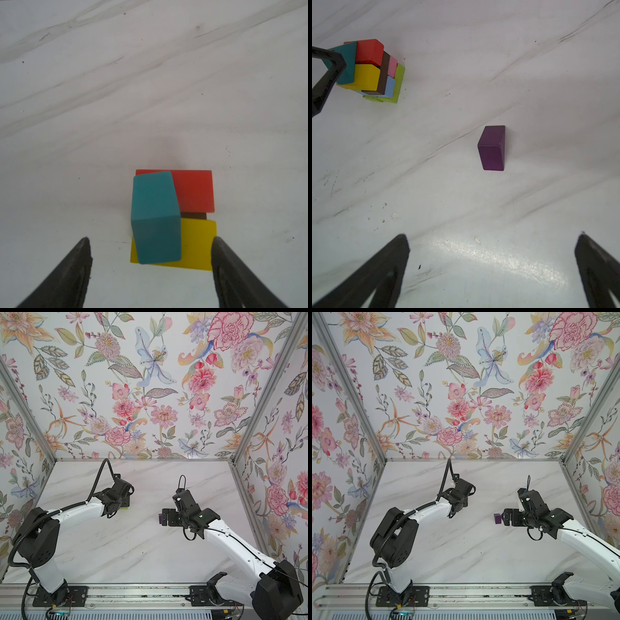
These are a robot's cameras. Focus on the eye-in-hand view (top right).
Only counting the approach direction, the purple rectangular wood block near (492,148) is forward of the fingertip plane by 0.12 meters.
